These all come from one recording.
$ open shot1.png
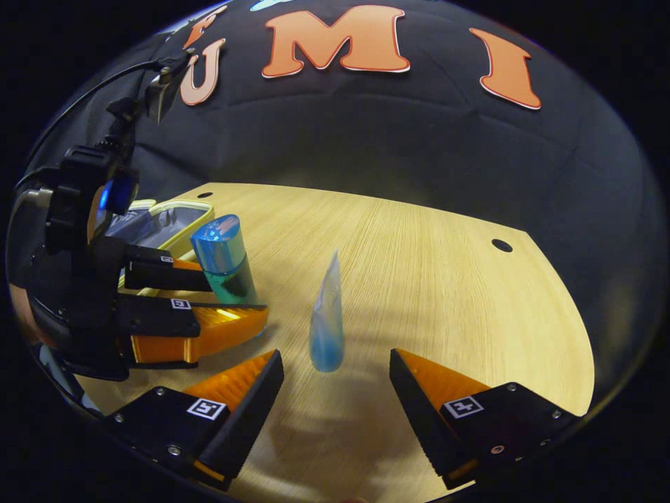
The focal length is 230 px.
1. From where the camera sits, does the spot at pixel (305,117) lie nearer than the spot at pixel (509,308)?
no
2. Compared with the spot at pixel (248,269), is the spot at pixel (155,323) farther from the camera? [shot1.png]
no
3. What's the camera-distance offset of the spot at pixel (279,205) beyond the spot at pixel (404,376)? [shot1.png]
around 42.5 cm
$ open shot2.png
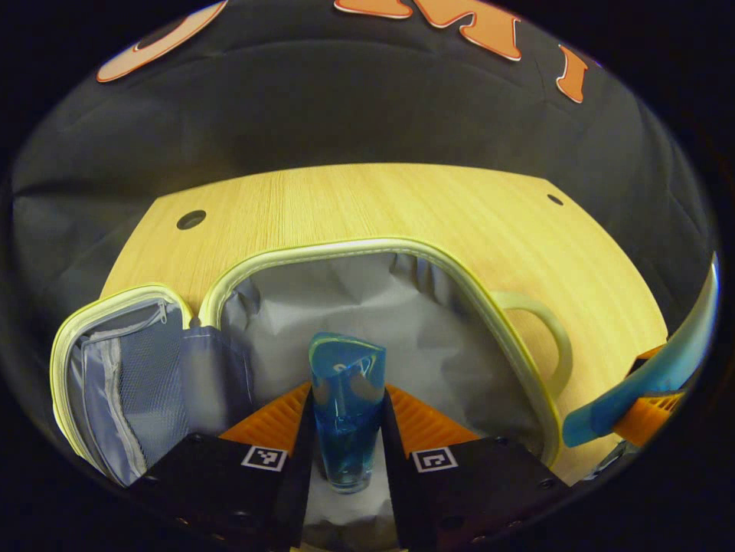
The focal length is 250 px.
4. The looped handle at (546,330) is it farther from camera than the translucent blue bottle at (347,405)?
yes
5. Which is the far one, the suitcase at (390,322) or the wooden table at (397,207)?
the wooden table
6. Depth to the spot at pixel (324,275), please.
around 23.2 cm
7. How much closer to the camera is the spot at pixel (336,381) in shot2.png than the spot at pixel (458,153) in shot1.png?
31.5 cm
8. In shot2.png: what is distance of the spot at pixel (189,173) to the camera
around 36.4 cm
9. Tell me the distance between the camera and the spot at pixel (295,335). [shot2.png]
around 22.3 cm
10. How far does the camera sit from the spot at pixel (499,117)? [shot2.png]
around 40.4 cm
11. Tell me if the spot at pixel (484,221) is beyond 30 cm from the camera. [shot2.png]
yes
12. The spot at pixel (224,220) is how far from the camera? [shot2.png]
around 35.5 cm
